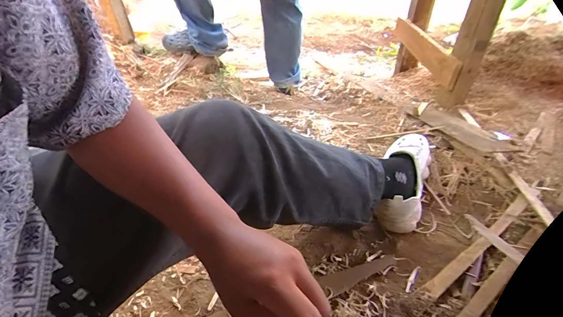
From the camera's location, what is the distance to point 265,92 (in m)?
1.646

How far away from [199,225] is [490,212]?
70.9cm

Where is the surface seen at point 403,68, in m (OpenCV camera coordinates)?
(0.719, -0.533, 1.783)

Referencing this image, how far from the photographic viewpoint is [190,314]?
520mm

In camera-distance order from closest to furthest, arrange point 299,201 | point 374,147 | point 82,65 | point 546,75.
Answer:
1. point 82,65
2. point 299,201
3. point 374,147
4. point 546,75

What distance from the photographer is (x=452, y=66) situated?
1.199m

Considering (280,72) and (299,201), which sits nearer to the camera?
(299,201)

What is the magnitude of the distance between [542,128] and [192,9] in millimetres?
1511

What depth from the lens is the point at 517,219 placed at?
0.674m

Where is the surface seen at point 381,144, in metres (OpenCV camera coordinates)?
(0.315, -0.043, 0.946)

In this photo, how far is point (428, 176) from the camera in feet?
2.662

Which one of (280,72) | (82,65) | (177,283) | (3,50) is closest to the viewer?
(3,50)

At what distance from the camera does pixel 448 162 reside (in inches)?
33.47

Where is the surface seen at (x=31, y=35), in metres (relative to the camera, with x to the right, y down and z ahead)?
(-0.182, -0.089, 0.220)

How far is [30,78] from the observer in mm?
237

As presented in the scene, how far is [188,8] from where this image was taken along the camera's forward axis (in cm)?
141.3

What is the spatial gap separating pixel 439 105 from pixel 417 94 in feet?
0.577

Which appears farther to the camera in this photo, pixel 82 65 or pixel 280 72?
pixel 280 72

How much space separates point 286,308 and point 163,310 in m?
0.384

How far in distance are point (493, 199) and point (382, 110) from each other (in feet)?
2.229

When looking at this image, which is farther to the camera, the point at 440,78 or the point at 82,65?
the point at 440,78

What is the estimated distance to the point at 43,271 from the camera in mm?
286

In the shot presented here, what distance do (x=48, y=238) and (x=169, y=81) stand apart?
1.181m
